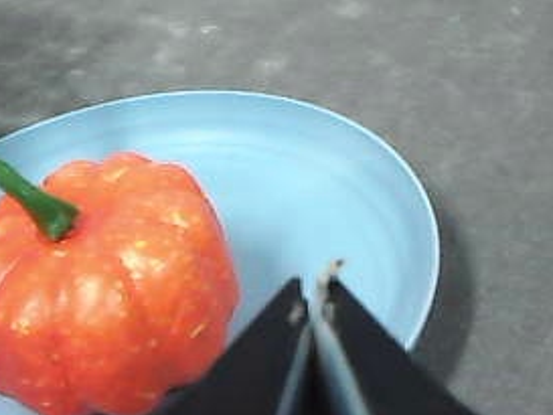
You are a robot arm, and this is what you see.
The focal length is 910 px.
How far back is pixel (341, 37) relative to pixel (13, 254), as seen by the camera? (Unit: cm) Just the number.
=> 18.8
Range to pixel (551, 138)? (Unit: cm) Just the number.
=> 35.8
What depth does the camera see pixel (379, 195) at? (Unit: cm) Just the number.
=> 32.4
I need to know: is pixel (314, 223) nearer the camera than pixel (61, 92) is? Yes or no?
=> yes
